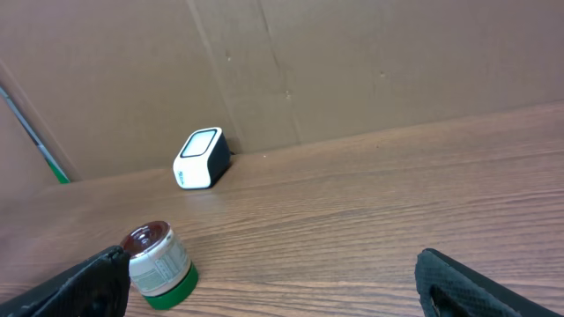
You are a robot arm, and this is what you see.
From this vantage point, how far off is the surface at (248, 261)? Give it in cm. Maybe 36.4 cm.
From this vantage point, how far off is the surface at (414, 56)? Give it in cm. Maybe 51.5 cm.
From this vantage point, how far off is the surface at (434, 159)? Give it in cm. Maybe 44.6 cm.
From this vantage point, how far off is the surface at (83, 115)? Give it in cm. Maybe 80.3 cm.
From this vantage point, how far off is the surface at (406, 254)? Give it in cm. Maybe 30.5 cm.
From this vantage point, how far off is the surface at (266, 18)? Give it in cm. Maybe 54.6 cm.
